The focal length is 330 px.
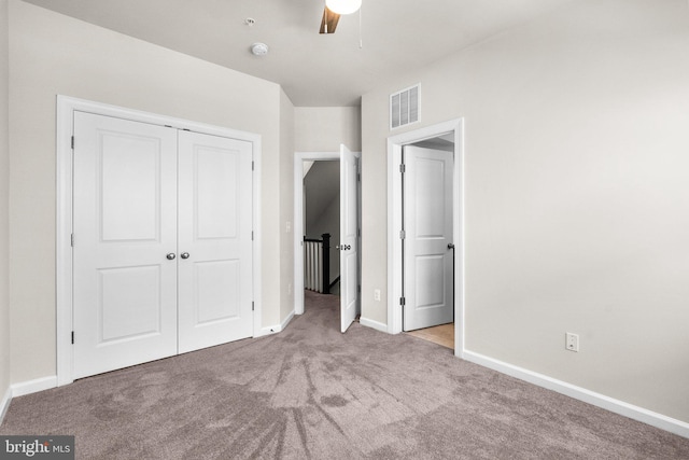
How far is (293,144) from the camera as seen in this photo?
4180 millimetres

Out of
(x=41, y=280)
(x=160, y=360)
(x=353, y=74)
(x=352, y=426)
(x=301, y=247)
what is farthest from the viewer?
(x=301, y=247)

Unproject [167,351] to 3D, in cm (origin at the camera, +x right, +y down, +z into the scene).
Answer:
(-152, 104, 283)

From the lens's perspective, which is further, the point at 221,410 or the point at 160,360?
the point at 160,360

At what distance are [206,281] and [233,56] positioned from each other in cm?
205

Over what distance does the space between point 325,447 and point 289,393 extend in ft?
2.00

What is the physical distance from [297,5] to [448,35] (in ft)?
3.90

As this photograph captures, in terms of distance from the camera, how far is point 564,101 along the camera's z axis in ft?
7.32

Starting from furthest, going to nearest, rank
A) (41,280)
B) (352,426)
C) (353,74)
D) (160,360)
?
(353,74), (160,360), (41,280), (352,426)

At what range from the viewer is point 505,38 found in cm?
254

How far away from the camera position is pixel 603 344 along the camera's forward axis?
2080 millimetres

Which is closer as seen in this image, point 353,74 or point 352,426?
point 352,426

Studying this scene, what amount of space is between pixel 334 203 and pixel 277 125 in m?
3.46

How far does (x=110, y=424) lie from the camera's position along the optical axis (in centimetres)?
186

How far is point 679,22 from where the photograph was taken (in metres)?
1.80

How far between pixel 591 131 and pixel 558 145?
0.65 ft

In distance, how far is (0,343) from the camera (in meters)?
1.95

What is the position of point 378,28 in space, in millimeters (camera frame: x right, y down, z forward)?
(258, -1533, 2510)

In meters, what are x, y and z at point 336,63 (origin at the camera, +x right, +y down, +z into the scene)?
(-0.07, -1.54, 3.04)

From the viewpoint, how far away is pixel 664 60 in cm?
184

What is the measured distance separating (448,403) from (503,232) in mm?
1328

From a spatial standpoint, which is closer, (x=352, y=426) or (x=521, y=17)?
(x=352, y=426)

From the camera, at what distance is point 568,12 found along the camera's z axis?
2.19 m
